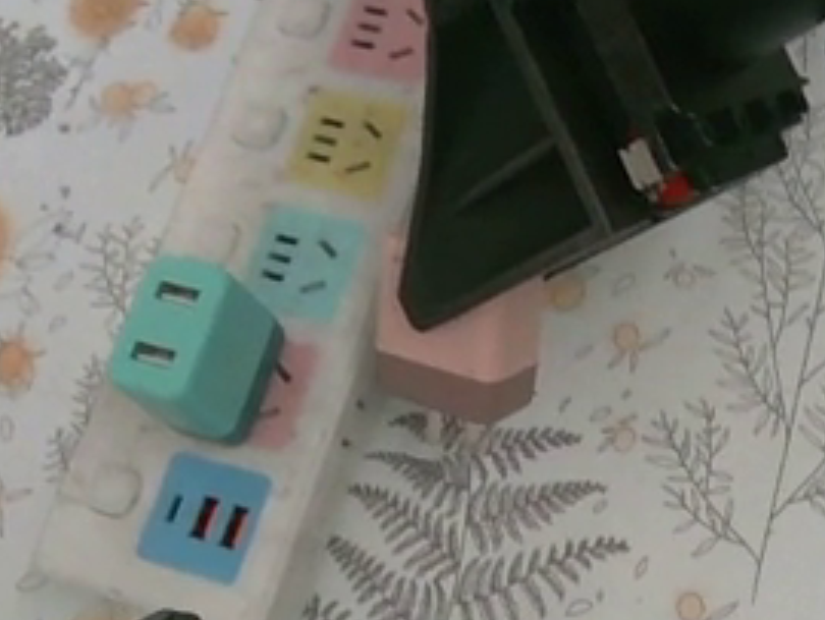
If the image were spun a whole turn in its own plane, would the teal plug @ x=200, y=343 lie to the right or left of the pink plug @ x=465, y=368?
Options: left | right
left
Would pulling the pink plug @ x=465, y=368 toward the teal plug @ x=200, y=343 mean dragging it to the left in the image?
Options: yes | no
yes
